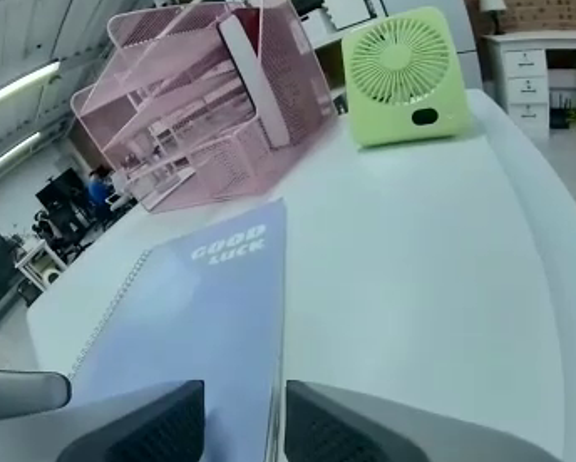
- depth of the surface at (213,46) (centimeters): 35
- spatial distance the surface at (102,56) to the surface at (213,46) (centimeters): 467
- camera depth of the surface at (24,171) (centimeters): 361
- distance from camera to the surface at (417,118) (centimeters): 26
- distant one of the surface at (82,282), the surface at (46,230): surface at (46,230)
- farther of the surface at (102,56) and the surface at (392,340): surface at (102,56)
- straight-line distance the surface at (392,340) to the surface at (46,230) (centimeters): 583
